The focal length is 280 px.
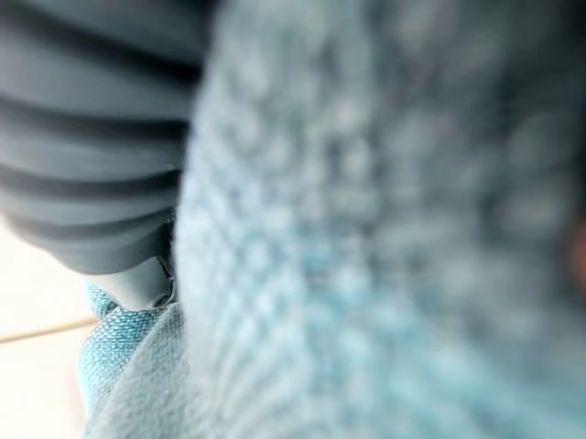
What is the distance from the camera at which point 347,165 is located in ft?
0.130

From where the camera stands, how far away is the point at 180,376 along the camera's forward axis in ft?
0.204

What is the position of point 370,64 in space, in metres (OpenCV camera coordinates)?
(0.011, -0.021, 0.035)

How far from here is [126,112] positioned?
4.0cm

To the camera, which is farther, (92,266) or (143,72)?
(92,266)

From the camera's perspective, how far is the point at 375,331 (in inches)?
1.62

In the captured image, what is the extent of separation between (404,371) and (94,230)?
75mm

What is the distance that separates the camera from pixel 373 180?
39 millimetres

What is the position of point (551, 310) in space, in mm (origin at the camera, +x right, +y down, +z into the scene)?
(31, 9, 31)

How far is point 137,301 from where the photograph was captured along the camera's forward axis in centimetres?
8.9

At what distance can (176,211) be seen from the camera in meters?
0.069

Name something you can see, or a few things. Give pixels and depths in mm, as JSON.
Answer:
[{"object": "cushion", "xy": [365, 229], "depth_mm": 40}]

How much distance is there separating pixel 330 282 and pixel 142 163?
1.52 inches

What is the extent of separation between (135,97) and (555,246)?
56 millimetres

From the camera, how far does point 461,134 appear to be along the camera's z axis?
1.38 inches

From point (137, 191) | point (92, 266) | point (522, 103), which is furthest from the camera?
point (92, 266)

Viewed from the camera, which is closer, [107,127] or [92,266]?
[107,127]

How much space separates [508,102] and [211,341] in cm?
6.2
